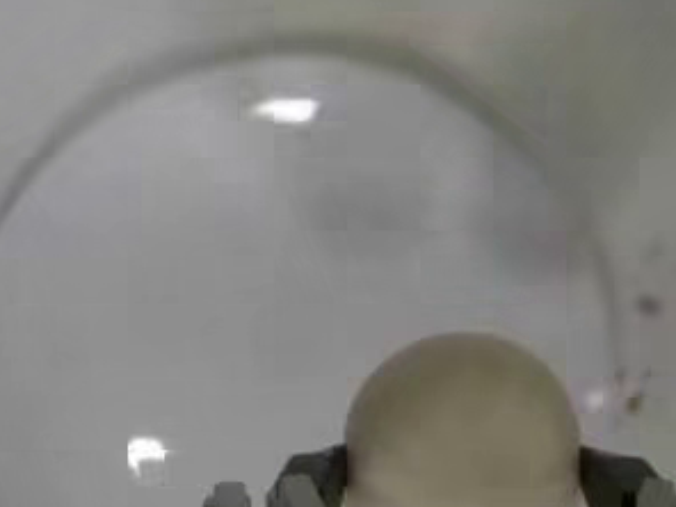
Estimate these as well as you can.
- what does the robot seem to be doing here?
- moving a rounded object to or from a plate
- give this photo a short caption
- a smooth, rounded beige object between dark gripper fingers, over a shiny white plate.
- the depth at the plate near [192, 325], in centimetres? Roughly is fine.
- Approximately 38 cm
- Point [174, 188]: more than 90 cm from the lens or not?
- Nope
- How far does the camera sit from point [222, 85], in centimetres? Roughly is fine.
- Approximately 37 cm
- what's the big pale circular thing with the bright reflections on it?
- looks like a white plate
